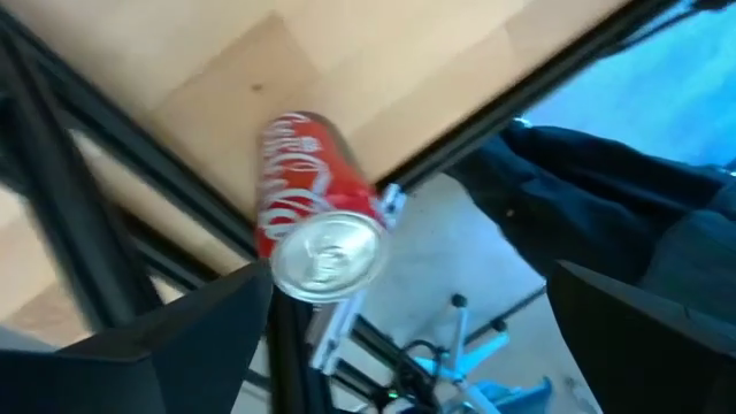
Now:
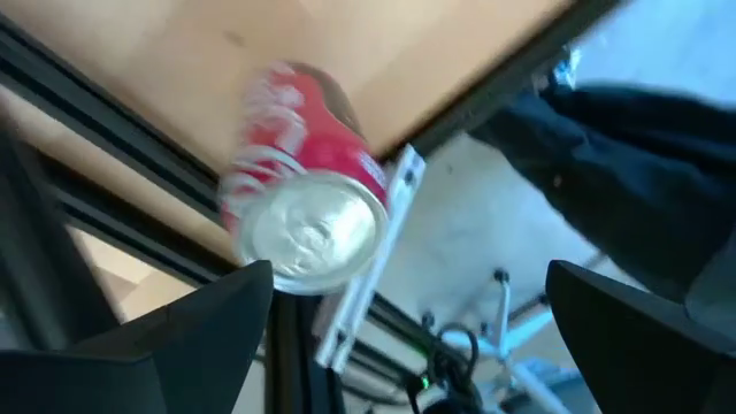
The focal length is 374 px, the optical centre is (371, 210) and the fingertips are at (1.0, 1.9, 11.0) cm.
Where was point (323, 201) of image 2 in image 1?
[341, 231]
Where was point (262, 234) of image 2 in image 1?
[292, 254]
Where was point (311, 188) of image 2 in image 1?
[332, 220]
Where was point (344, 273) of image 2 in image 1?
[352, 285]
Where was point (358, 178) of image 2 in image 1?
[367, 213]
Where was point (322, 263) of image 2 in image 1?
[336, 279]
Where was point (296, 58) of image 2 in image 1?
[306, 107]
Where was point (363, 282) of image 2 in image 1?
[353, 297]
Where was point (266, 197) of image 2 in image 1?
[300, 227]
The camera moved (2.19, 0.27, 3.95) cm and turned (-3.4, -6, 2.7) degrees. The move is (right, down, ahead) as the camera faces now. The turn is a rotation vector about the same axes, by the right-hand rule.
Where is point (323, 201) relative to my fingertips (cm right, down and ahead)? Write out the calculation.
Same point in image 1: (341, 231)
Lens distortion: small
Corrected for the turn = (341, 231) rotated by (3.4, 6, -2.7) degrees = (381, 209)
Parallax in x = 381 - 323 = 58 px
Pixels from centre = 381 - 371 = 10 px
Depth = (focal length · move right - pixels from centre · move ahead) / parallax = (374 · 2.19 - 10 · 3.95) / 58 = (819.06 - 39.5) / 58 = 779.56 / 58 = 13.4 cm
Right of the camera = (x - centre x) · depth / focal length = (323 - 371) · 13.4 / 374 = -1.7 cm
Down from the camera = (y - centre y) · depth / focal length = (201 - 210) · 13.4 / 374 = -0.3 cm
Offset = (right, down, depth) - fingertips = (-1.7, -0.3, 13.4) - (1.0, 1.9, 11.0) = (-2.7, -2.2, 2.4) cm
If I closed now, would that point be between the fingertips? no
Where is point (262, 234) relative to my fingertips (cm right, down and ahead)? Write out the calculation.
Same point in image 1: (292, 254)
Lens distortion: small
Corrected for the turn = (292, 254) rotated by (3.4, 6, -2.7) degrees = (334, 234)
Parallax in x = 334 - 262 = 72 px
Pixels from centre = 334 - 371 = -37 px
Depth = (focal length · move right - pixels from centre · move ahead) / parallax = (374 · 2.19 - (-37) · 3.95) / 72 = (819.06 - (-146.15)) / 72 = 965.21 / 72 = 13.4 cm
Right of the camera = (x - centre x) · depth / focal length = (262 - 371) · 13.4 / 374 = -3.9 cm
Down from the camera = (y - centre y) · depth / focal length = (234 - 210) · 13.4 / 374 = 0.9 cm
Offset = (right, down, depth) - fingertips = (-3.9, 0.9, 13.4) - (1.0, 1.9, 11.0) = (-4.9, -1.0, 2.4) cm
If I closed now, would that point be between the fingertips? no
